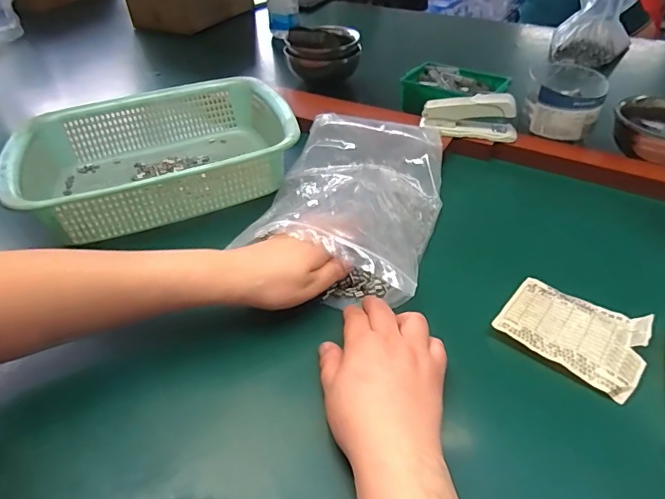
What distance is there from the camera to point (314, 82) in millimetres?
823

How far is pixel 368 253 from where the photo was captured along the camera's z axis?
40.7 cm

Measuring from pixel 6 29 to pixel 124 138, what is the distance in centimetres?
77.4

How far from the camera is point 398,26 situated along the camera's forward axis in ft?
4.204

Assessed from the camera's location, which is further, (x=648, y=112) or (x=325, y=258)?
(x=648, y=112)

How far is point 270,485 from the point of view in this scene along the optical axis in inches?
12.08

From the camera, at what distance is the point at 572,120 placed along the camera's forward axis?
1.908ft

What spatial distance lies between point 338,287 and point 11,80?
995mm

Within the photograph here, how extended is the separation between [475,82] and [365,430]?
58.2 cm

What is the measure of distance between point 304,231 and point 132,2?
3.088 feet

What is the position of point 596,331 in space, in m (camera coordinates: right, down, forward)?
(0.219, 0.067, 0.386)

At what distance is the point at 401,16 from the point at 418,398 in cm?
124.0

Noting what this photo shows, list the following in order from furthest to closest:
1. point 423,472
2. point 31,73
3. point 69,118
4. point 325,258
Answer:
point 31,73 → point 69,118 → point 325,258 → point 423,472

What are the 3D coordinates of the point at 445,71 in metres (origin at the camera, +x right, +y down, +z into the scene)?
(0.178, -0.280, 0.709)

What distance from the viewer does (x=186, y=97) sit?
622 millimetres

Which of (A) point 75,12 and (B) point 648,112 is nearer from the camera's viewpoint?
(B) point 648,112

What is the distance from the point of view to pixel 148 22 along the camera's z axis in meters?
1.082

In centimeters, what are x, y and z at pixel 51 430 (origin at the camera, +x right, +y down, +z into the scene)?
(-19.5, 12.5, 34.2)

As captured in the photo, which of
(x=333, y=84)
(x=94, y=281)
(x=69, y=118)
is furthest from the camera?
(x=333, y=84)

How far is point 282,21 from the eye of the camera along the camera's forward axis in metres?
1.015

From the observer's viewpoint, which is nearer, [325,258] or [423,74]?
[325,258]

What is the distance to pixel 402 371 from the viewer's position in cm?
31.7

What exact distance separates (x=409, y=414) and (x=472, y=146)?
16.67 inches
